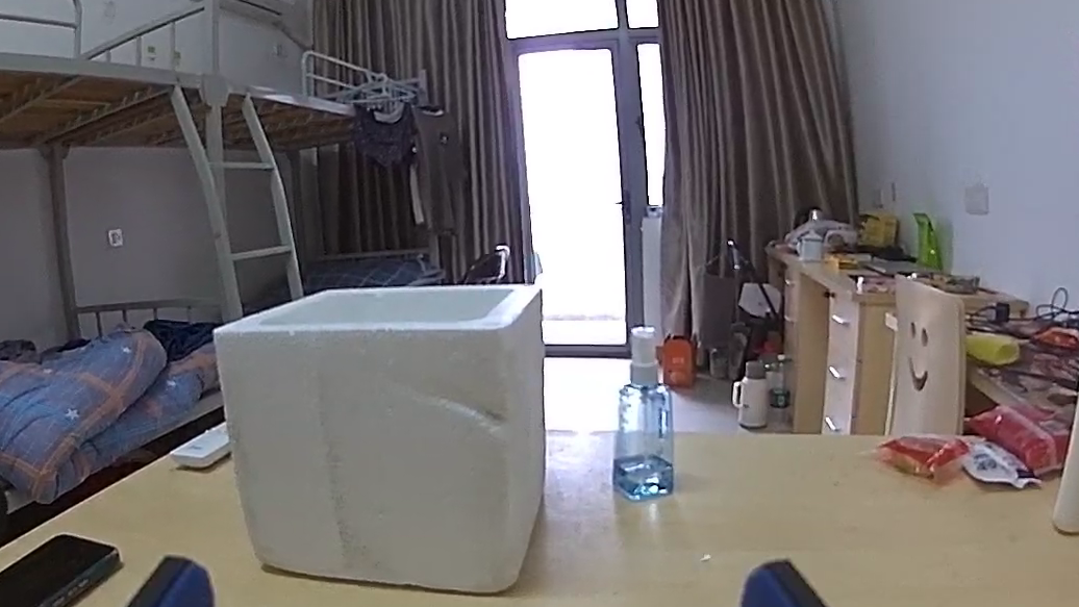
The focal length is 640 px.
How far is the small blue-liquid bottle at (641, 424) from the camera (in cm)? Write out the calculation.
Physical span ≈ 12.9 cm
Endpoints: (638, 328), (644, 499)
Span in pixels = √((644 - 638)² + (499 - 328)²) = 171 px
Depth = focal length × physical span / span in pixels = 640 × 12.9 / 171 = 48.3 cm
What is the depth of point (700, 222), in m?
3.340
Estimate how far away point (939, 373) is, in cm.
80.3
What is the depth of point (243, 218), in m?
3.454
